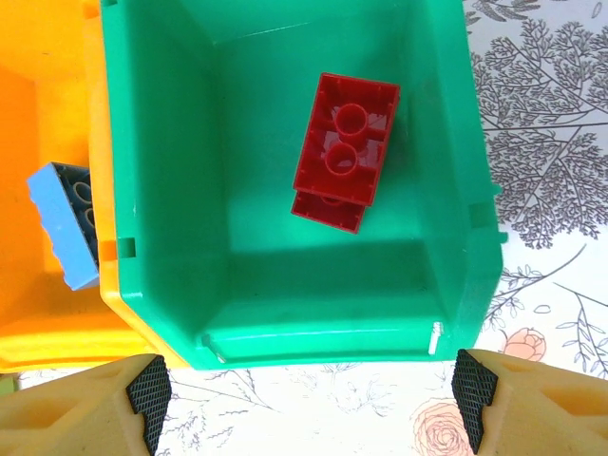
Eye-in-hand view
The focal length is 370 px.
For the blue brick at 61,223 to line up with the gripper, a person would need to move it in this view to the right.
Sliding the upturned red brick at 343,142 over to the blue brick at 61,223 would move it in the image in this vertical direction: down.
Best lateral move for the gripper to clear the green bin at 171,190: right.
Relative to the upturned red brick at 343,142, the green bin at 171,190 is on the left in the image.
